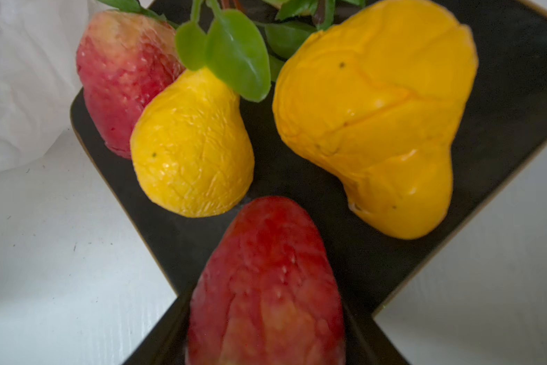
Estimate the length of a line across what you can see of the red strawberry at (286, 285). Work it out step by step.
True size ≈ 4.7 cm
Edge pixels: (197, 285), (337, 285)
Apparent size = 337 - 197 = 140 px
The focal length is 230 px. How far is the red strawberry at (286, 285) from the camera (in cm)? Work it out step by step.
Depth = focal length · true size / apparent size = 230 · 4.7 / 140 = 7.7 cm
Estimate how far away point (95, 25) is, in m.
0.108
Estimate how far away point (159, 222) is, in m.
0.133
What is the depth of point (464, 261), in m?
0.110
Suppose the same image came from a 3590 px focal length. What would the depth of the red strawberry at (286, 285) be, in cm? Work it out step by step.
Depth = focal length · true size / apparent size = 3590 · 4.7 / 140 = 120.5 cm
